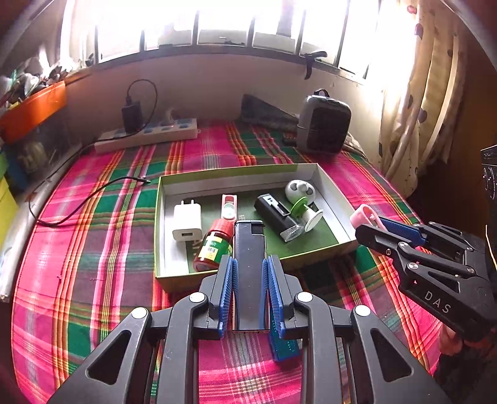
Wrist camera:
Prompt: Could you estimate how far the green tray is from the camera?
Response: ~0.267 m

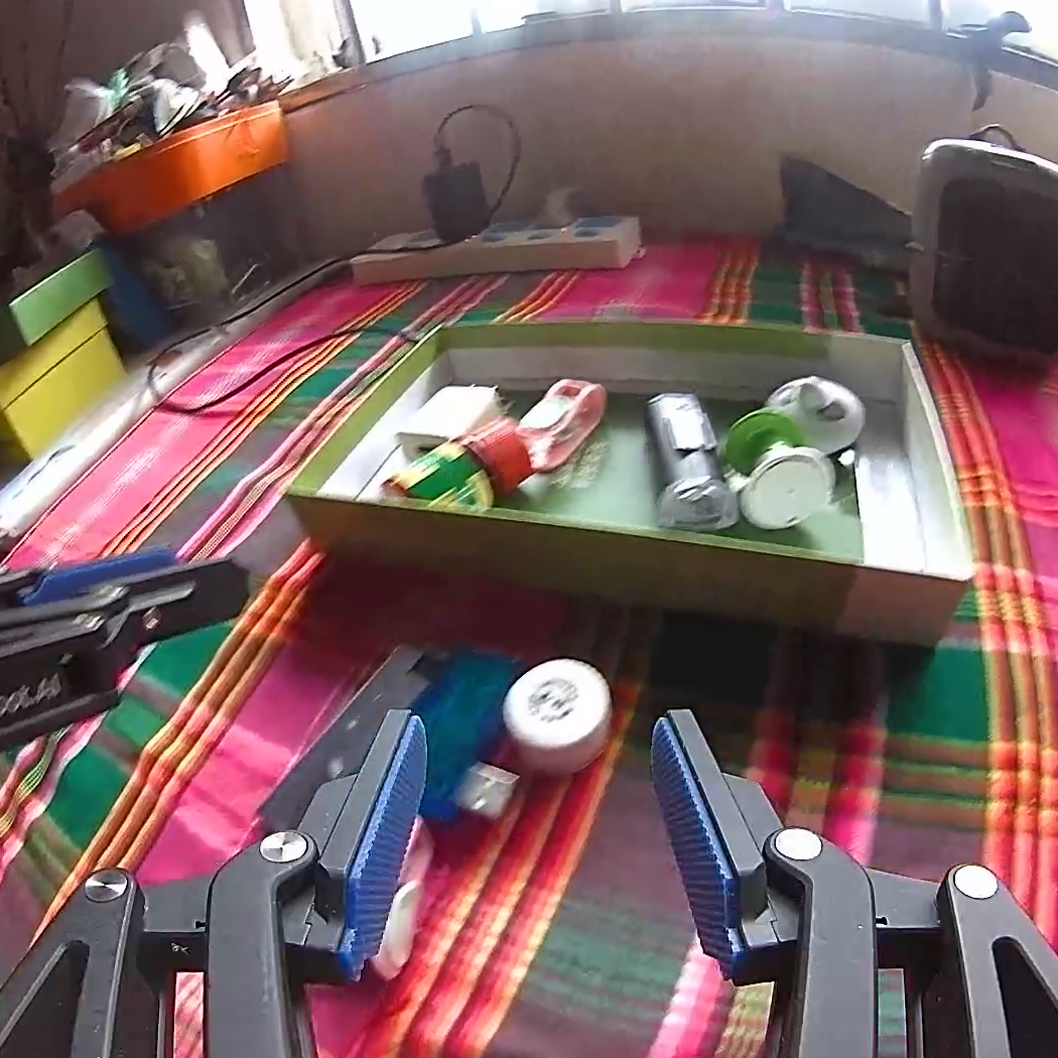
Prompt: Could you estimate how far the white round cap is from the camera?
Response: ~0.165 m

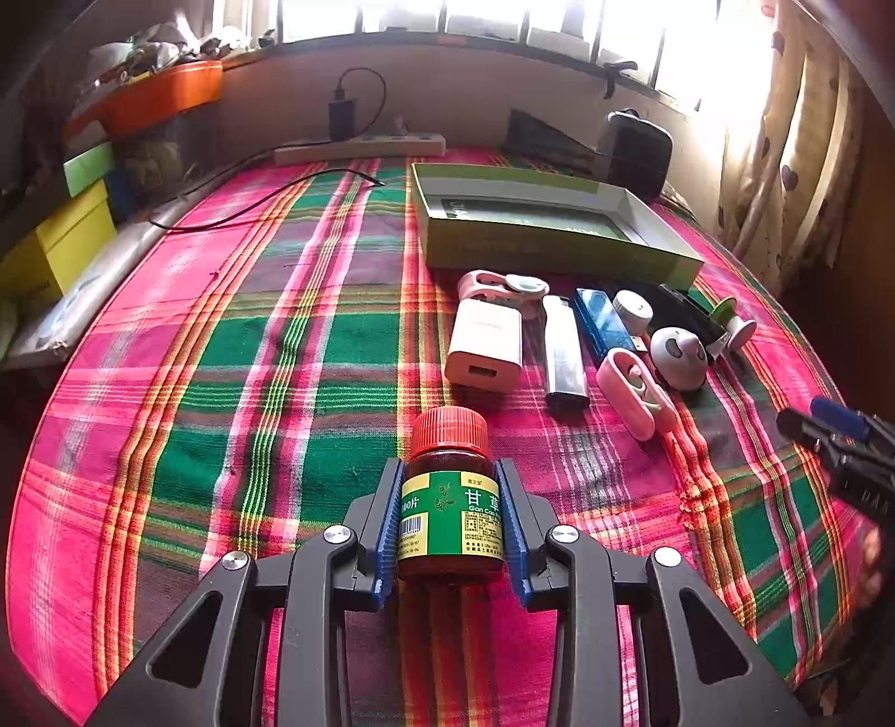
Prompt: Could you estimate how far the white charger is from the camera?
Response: ~0.149 m

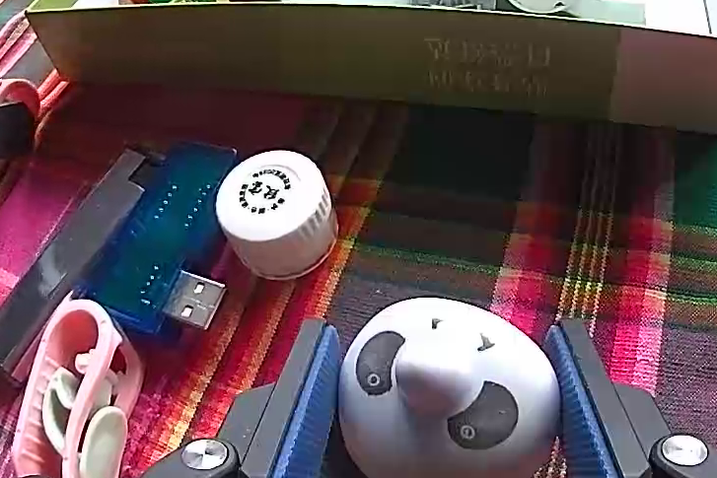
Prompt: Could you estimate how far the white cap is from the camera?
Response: ~0.135 m

